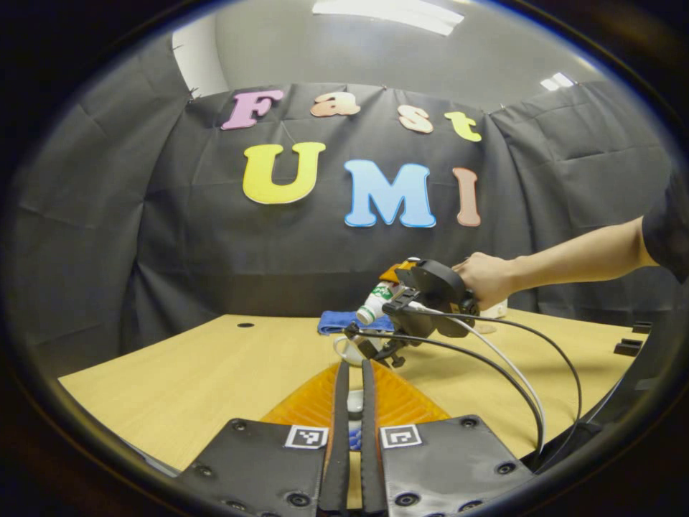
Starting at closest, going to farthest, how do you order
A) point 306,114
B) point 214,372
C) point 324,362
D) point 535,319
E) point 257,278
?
point 214,372, point 324,362, point 535,319, point 257,278, point 306,114

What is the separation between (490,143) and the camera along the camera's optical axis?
3.137 feet

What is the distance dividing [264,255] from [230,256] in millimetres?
140

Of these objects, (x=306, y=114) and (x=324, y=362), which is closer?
(x=324, y=362)

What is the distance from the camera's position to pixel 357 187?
33.85 inches

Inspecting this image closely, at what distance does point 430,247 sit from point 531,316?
0.508m

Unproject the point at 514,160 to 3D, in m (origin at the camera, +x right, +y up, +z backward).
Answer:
(0.925, 0.624, -0.892)

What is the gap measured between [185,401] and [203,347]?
0.861ft

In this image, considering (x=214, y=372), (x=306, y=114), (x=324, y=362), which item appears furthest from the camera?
(x=306, y=114)

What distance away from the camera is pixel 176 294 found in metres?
0.752

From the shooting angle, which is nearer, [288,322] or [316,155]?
[288,322]

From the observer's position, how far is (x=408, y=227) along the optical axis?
2.817 ft

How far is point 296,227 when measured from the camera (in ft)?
2.708

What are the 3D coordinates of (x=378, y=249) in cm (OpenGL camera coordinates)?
(12.6, 3.8, -84.1)

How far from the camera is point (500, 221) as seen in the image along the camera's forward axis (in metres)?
0.893

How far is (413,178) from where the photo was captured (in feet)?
2.903

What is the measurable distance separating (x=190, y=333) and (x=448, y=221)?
1.042m

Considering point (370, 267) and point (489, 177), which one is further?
point (489, 177)

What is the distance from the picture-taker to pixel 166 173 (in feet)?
2.516

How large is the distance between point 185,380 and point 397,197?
92.8 centimetres

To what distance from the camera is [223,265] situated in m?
0.788

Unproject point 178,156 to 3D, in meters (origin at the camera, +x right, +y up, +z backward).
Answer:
(-0.810, 0.570, -0.788)

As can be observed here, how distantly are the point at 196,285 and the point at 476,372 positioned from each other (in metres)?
0.958
